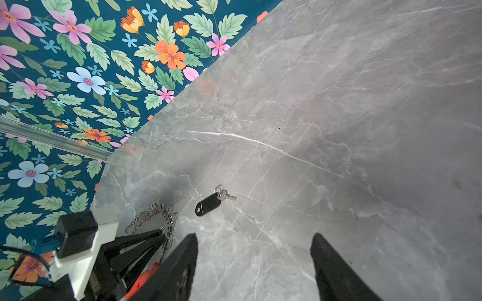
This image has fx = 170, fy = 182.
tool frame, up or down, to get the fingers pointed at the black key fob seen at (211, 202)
down
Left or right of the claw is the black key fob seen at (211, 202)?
left
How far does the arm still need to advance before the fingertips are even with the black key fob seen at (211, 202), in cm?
approximately 13.8 cm
